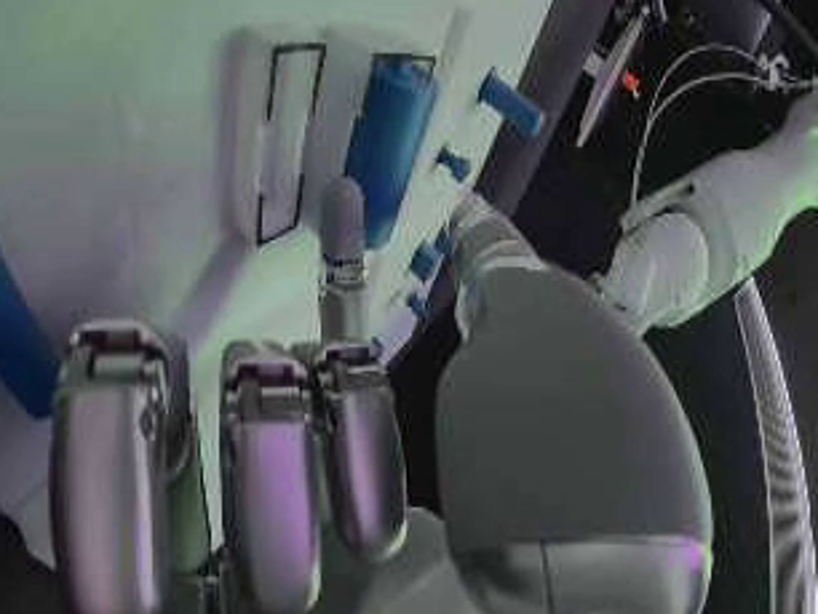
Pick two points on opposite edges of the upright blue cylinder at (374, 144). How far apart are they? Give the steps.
Actual size ≈ 2.4 cm
Edges: (350, 137), (416, 157)
Size in the image = sqrt((416 - 350)^2 + (157 - 137)^2) = 69 px
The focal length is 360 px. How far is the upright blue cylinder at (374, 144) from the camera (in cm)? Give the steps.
Distance from the camera = focal length * actual size / size in the image = 360 * 2.4 / 69 = 12.5 cm
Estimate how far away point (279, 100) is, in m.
0.092
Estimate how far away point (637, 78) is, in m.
1.517
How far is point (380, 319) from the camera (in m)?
0.311
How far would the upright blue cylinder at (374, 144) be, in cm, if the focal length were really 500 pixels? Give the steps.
Distance from the camera = focal length * actual size / size in the image = 500 * 2.4 / 69 = 17.4 cm
